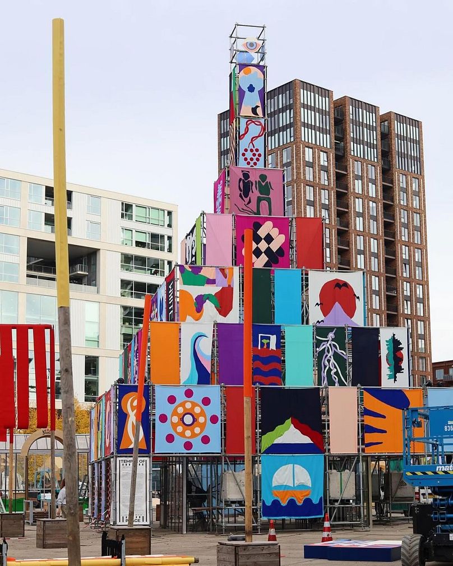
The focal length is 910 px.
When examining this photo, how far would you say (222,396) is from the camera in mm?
33781

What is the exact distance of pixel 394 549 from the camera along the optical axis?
19641 millimetres

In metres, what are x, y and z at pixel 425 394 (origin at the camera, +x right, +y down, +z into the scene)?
(5.84, 3.29, 26.70)

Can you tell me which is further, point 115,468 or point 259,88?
point 259,88

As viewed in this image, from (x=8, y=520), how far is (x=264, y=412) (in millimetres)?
9766

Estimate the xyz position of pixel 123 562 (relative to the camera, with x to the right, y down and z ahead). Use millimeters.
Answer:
(-1660, 4511, 14672)

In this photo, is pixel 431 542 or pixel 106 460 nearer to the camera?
pixel 431 542

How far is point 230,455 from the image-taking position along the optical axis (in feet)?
109

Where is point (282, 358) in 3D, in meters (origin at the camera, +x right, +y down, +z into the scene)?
(2.19, 2.98, 35.69)

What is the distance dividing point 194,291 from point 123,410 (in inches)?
250

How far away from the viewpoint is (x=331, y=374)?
1399 inches

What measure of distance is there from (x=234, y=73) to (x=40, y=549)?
25348 millimetres

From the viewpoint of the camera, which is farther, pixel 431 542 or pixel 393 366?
pixel 393 366

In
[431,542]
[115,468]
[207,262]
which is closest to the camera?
[431,542]

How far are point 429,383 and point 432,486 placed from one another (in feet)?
65.6

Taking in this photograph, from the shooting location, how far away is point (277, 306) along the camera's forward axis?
37094 mm

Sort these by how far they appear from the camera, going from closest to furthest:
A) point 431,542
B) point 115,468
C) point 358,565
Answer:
point 431,542 → point 358,565 → point 115,468

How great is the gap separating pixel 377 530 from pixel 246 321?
687 inches

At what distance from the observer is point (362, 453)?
112 feet

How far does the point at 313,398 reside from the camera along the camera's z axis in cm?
3397

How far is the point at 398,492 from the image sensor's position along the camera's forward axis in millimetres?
37625

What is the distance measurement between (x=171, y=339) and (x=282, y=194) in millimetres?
10236

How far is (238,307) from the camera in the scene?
3703 centimetres
